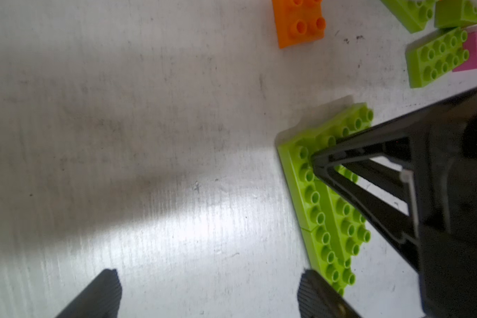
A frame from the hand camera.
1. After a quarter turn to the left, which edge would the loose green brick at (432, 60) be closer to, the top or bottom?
top
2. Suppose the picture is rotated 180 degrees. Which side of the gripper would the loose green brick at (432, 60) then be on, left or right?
left
